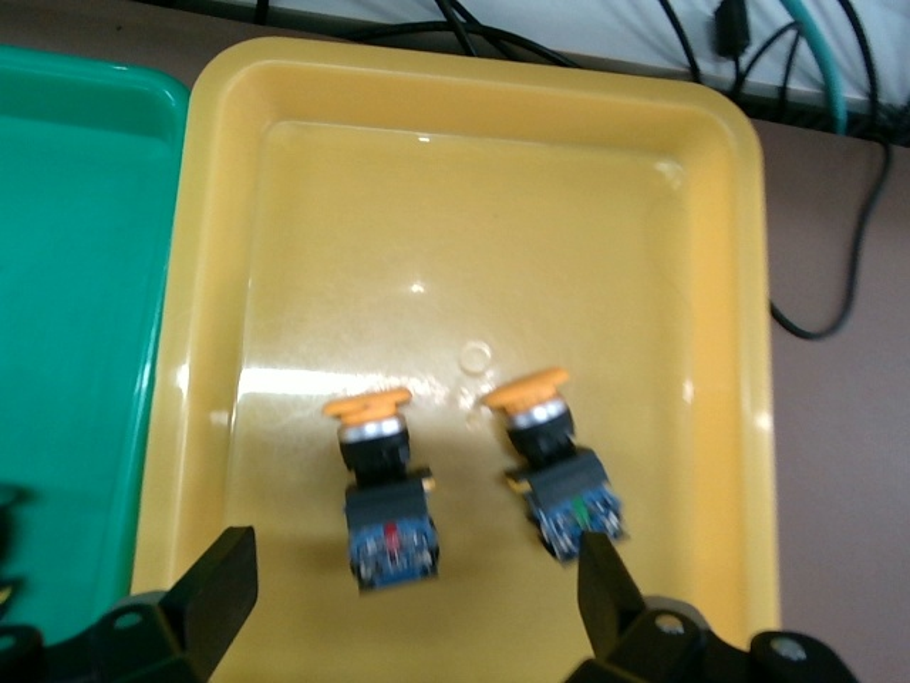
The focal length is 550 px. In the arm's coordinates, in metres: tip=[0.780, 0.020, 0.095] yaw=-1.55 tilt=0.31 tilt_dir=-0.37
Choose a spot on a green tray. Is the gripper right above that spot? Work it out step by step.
Green tray: at (90, 128)
Spot straight below the gripper: (413, 516)
Error right in the image ≈ -0.151 m
Error up in the image ≈ 0.178 m
Image right, in the arm's axes = (cos(yaw), sin(yaw)) = (cos(-1.55), sin(-1.55)) = (0.021, -1.000)
Image up, in the arm's axes = (-sin(yaw), cos(yaw)) = (1.000, 0.021)
Move = error right * image right + error up * image up = -0.151 * (0.021, -1.000) + 0.178 * (1.000, 0.021) = (0.175, 0.155) m
Target = tip + move = (0.780, 0.020) + (0.175, 0.155) = (0.955, 0.175) m
Distance to move = sqrt(0.175^2 + 0.155^2) = 0.234 m
Lined up (within 0.02 m)? 0.234 >= 0.02, so no
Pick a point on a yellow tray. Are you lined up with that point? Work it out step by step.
Yellow tray: at (441, 226)
Spot straight below the gripper: (413, 516)
Error right in the image ≈ 0.016 m
Error up in the image ≈ 0.135 m
Image right, in the arm's axes = (cos(yaw), sin(yaw)) = (cos(-1.55), sin(-1.55)) = (0.021, -1.000)
Image up, in the arm's axes = (-sin(yaw), cos(yaw)) = (1.000, 0.021)
Move = error right * image right + error up * image up = 0.016 * (0.021, -1.000) + 0.135 * (1.000, 0.021) = (0.135, -0.013) m
Target = tip + move = (0.780, 0.020) + (0.135, -0.013) = (0.915, 0.007) m
Distance to move = sqrt(0.135^2 + (-0.013)^2) = 0.136 m
Lined up (within 0.02 m)? 0.136 >= 0.02, so no
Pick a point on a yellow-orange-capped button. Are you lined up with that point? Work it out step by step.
Yellow-orange-capped button: at (516, 397)
Spot straight below the gripper: (413, 516)
Error right in the image ≈ 0.045 m
Error up in the image ≈ 0.048 m
Image right, in the arm's axes = (cos(yaw), sin(yaw)) = (cos(-1.55), sin(-1.55)) = (0.021, -1.000)
Image up, in the arm's axes = (-sin(yaw), cos(yaw)) = (1.000, 0.021)
Move = error right * image right + error up * image up = 0.045 * (0.021, -1.000) + 0.048 * (1.000, 0.021) = (0.049, -0.044) m
Target = tip + move = (0.780, 0.020) + (0.049, -0.044) = (0.829, -0.024) m
Distance to move = sqrt(0.049^2 + (-0.044)^2) = 0.066 m
Lined up (within 0.02 m)? 0.066 >= 0.02, so no
